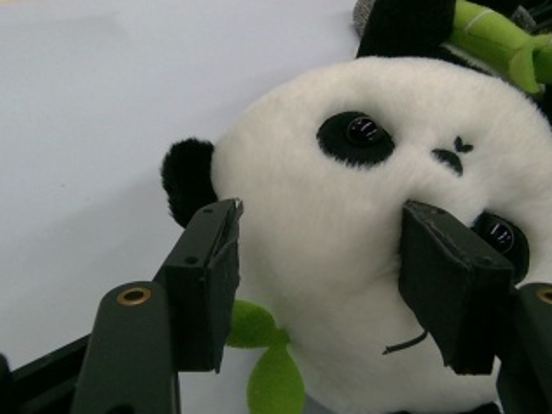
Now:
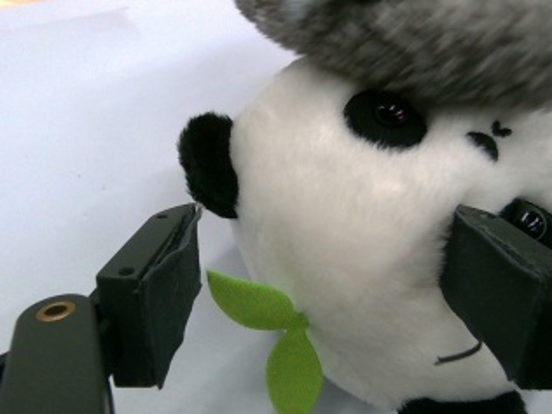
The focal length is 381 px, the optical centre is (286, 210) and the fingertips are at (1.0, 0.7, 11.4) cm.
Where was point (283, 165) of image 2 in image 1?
[260, 186]
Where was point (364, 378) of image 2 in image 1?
[343, 392]
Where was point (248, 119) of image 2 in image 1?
[228, 144]
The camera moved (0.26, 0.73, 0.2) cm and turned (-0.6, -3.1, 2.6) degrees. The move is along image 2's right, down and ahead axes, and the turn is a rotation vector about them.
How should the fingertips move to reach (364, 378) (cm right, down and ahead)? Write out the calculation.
Match in image 1: (343, 392)
Lens distortion: small
Without the rotation = (343, 392) rotated by (0.6, 3.1, -2.6) degrees = (372, 386)
Parallax in x = 372 - 364 = 8 px, too small to triangulate
Depth ≈ 10.7 cm
Right of the camera = (x - centre x) × depth / focal length = (364 - 286) × 10.7 / 381 = 2.2 cm
Down from the camera = (y - centre y) × depth / focal length = (378 - 210) × 10.7 / 381 = 4.7 cm
From the fingertips = (right, down, depth) - fingertips = (2.2, 4.7, 10.7) - (1.0, 0.7, 11.4) = (1.2, 4.0, -0.7) cm
Would closing now pinch that exact spot? no
